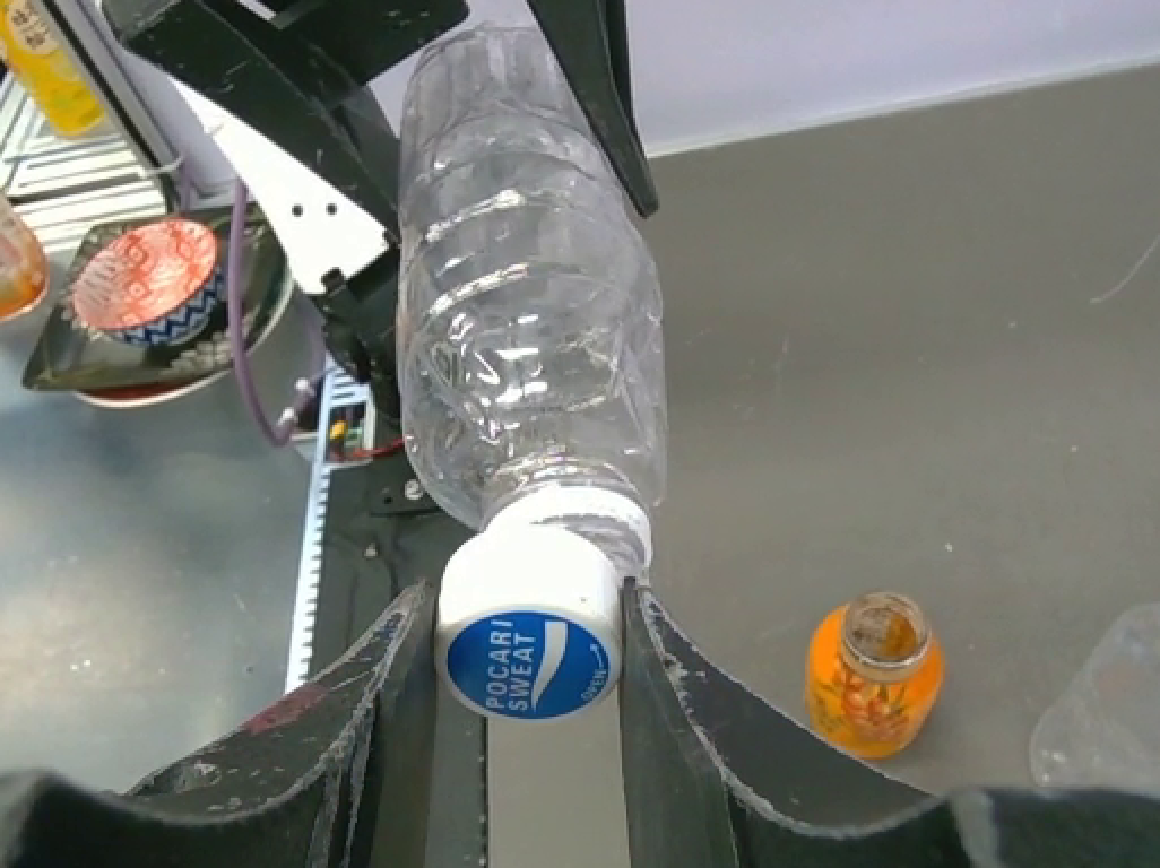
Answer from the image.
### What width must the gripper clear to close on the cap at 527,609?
That'd be about 2.7 cm.

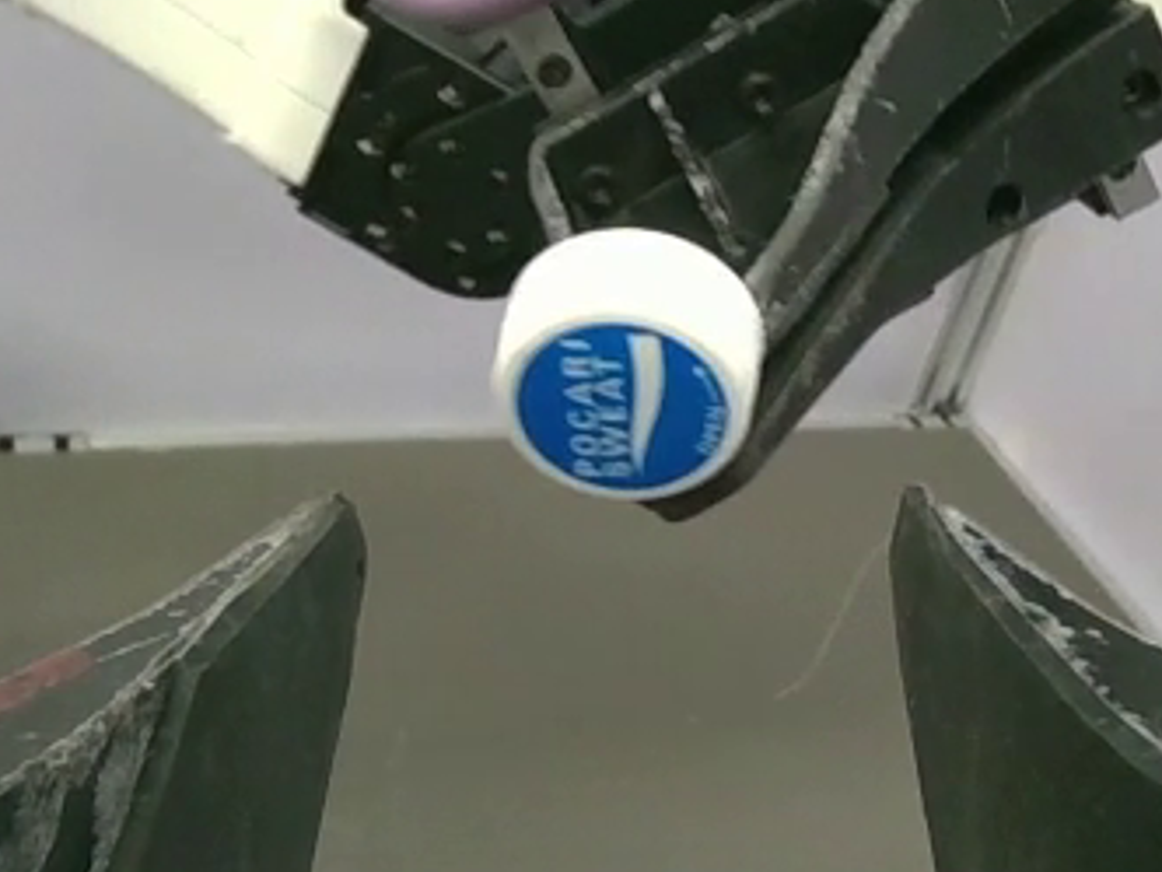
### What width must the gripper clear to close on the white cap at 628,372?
That'd be about 2.9 cm.

